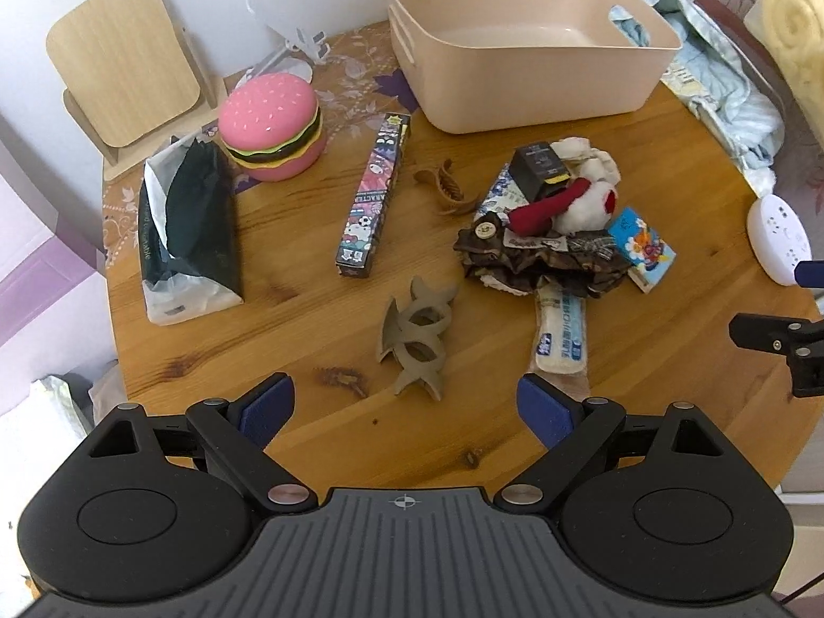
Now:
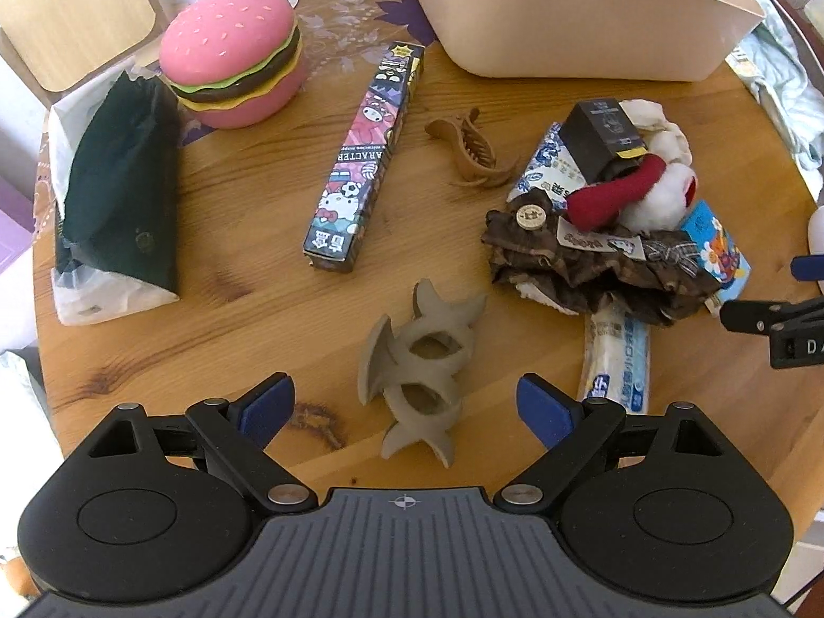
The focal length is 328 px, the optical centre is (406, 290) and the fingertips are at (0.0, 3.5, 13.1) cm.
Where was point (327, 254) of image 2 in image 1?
[351, 264]
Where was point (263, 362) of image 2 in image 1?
[308, 341]
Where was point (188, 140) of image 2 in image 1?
[239, 190]
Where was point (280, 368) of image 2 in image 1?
[321, 342]
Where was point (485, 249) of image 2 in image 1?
[457, 255]
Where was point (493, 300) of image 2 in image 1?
[467, 288]
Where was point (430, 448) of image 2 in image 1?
[426, 385]
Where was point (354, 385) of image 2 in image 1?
[373, 353]
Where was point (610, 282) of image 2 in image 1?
[543, 268]
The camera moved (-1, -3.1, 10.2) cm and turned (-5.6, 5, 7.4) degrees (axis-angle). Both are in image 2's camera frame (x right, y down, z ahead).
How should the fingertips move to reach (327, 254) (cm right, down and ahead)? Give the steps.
In image 1: (351, 264)
Lens distortion: too large to triangulate
Depth ≈ 15.2 cm
Right of the camera = (x - centre x) · depth / focal length = (327 - 406) · 15.2 / 328 = -3.7 cm
Down from the camera = (y - centre y) · depth / focal length = (254 - 290) · 15.2 / 328 = -1.7 cm
Offset = (right, down, depth) - fingertips = (-3.7, -1.7, 15.2) - (0.0, 3.5, 13.1) = (-3.7, -5.2, 2.1) cm
If I closed now, would that point be between the fingertips? no
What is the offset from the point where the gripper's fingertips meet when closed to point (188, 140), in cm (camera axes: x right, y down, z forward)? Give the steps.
In image 1: (239, 190)
Lens distortion: too large to triangulate
Depth ≈ 17.4 cm
Right of the camera ≈ -15.3 cm
Down from the camera ≈ -10.5 cm
Offset = (right, down, depth) - fingertips = (-15.3, -10.5, 17.4) - (0.0, 3.5, 13.1) = (-15.3, -14.0, 4.3) cm
If I closed now, would that point be between the fingertips? no
